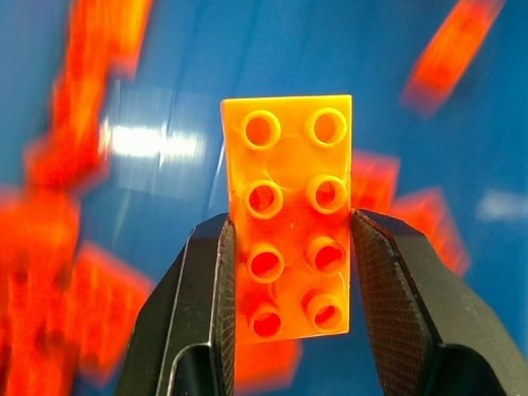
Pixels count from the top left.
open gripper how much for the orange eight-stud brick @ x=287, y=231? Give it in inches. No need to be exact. Something like 1 in.
